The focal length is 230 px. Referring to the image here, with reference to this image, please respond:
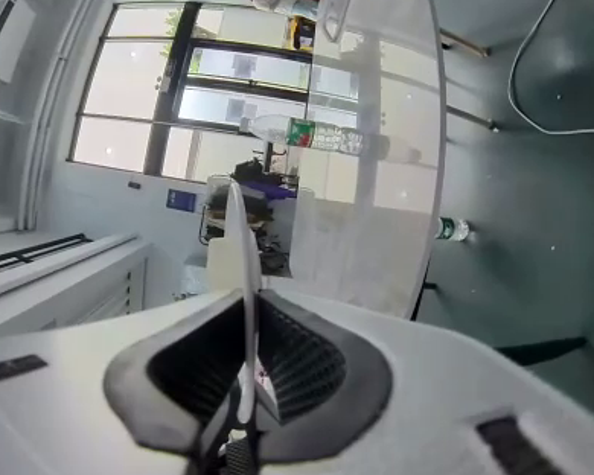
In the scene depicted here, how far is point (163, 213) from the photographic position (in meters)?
3.375

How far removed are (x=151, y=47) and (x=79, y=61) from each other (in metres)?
1.577

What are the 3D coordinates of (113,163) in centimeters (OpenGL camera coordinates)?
(-341.3, 123.9, -325.3)

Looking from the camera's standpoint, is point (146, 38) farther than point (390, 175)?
Yes

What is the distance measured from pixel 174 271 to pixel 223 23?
497.7 cm

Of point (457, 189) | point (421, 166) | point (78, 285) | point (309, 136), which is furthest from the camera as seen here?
point (78, 285)

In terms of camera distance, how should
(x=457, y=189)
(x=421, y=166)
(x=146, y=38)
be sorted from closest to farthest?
(x=421, y=166)
(x=457, y=189)
(x=146, y=38)

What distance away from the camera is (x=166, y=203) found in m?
3.345

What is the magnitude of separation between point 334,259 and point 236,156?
12.121 ft

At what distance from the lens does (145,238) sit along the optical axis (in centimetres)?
341.4

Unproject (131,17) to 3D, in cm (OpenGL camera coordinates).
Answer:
(-346.2, 465.3, -261.1)

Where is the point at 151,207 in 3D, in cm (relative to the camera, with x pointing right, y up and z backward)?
(-240.9, 40.8, -331.5)

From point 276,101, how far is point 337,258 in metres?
4.089

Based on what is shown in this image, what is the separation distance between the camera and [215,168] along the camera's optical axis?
12.123ft

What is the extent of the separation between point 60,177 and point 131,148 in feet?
5.316

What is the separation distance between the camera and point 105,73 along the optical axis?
2800mm

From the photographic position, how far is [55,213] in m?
2.945

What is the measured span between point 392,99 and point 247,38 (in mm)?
4798

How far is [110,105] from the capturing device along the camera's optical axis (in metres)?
2.986

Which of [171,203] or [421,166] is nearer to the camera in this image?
[421,166]

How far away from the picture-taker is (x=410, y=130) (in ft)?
0.933

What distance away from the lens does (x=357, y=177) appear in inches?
17.45

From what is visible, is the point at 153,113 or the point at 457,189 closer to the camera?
the point at 457,189
